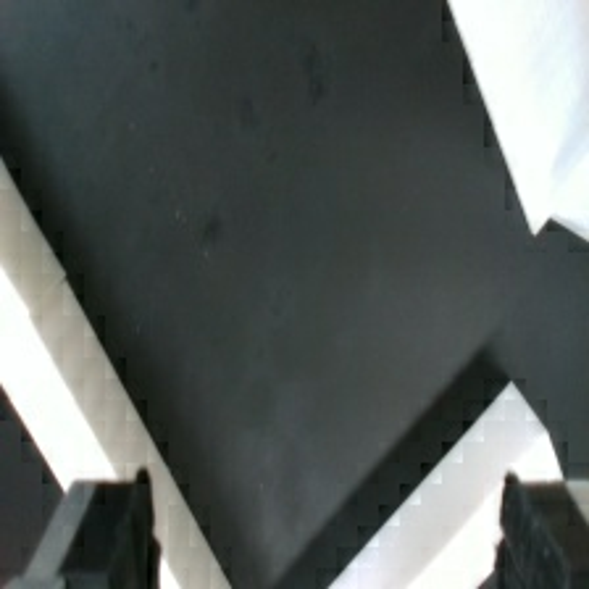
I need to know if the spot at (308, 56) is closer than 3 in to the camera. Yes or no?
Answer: No.
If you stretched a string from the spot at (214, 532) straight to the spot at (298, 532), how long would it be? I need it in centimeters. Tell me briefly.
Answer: The spot at (298, 532) lies at a distance from the spot at (214, 532) of about 4.3 cm.
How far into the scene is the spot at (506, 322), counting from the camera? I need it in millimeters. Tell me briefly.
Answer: The distance between the lens and the spot at (506, 322) is 203 mm.
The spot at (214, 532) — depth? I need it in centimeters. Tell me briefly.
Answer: Looking through the camera, the spot at (214, 532) is about 21.3 cm away.
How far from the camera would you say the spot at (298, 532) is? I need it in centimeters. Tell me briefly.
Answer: The spot at (298, 532) sits 21.6 cm from the camera.
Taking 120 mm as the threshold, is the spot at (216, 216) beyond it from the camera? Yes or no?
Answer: Yes.
